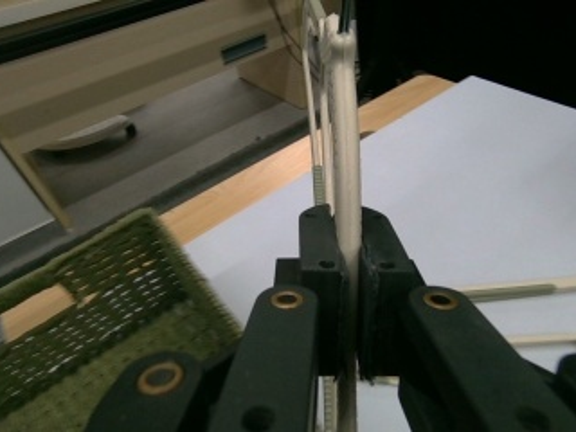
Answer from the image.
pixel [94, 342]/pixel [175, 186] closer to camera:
pixel [94, 342]
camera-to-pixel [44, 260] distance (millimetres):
1353
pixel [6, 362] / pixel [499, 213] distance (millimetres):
512
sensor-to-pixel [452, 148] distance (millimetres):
548
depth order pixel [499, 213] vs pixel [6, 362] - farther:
pixel [499, 213]
